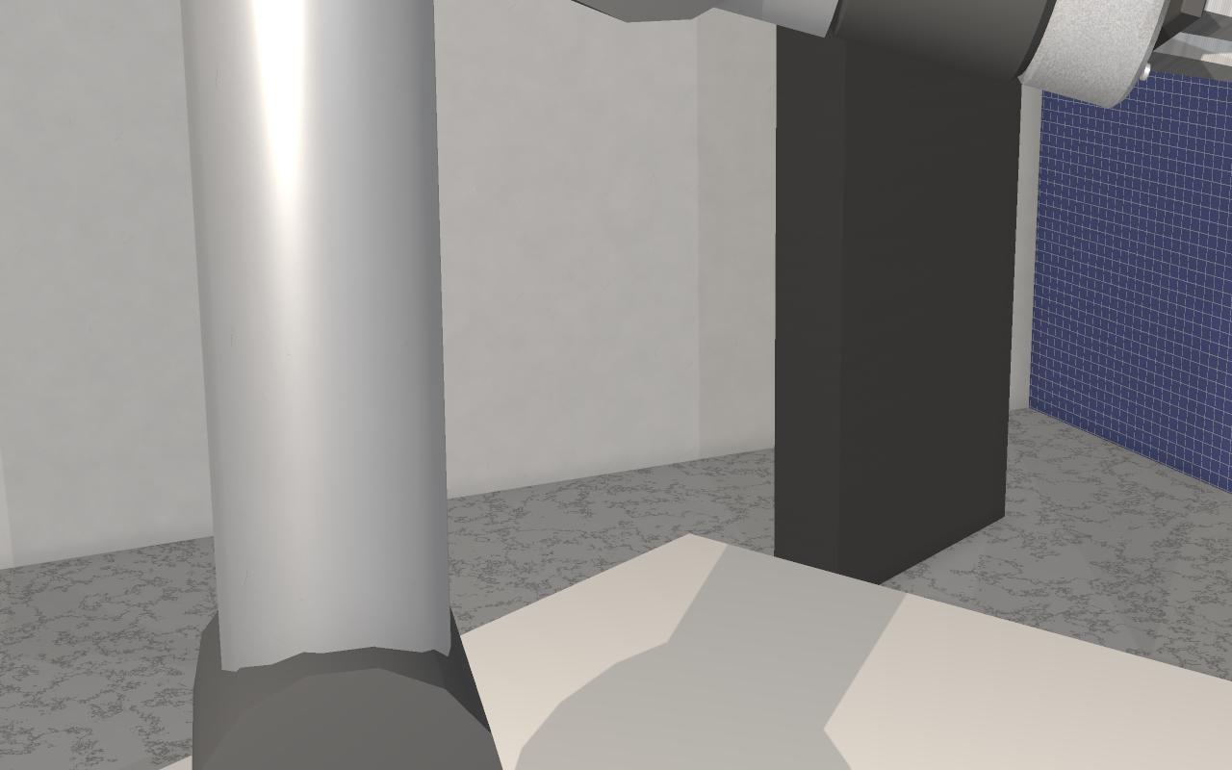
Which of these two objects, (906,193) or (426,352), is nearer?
(426,352)

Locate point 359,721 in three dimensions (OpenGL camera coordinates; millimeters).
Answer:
(-66, -86, -484)

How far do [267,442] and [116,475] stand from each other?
128.76 inches

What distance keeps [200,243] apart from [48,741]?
2.581 m

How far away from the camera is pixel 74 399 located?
355.8 centimetres

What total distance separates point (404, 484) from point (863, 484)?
113.21 inches

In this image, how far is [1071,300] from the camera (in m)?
4.267

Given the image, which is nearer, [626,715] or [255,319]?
[255,319]

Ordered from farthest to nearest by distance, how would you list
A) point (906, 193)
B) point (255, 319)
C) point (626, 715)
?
point (906, 193) > point (626, 715) > point (255, 319)

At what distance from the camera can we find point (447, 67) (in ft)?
12.114

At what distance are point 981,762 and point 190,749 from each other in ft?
6.994

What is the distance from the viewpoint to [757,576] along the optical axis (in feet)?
3.769

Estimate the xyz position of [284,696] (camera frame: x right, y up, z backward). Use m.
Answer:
(-0.084, -0.079, -0.478)

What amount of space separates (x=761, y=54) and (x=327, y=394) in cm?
357.7

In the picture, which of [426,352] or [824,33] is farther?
[824,33]

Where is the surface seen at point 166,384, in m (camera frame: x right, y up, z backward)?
(-0.862, 0.001, -3.621)

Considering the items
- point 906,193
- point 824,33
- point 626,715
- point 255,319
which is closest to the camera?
point 255,319

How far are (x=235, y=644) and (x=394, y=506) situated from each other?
0.194 ft

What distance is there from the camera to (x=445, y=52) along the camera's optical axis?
368.3cm

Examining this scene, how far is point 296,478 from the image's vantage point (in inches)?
18.84

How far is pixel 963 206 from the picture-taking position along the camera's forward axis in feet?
11.233

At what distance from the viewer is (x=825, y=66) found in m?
3.086

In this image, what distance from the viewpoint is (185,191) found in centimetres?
354.6
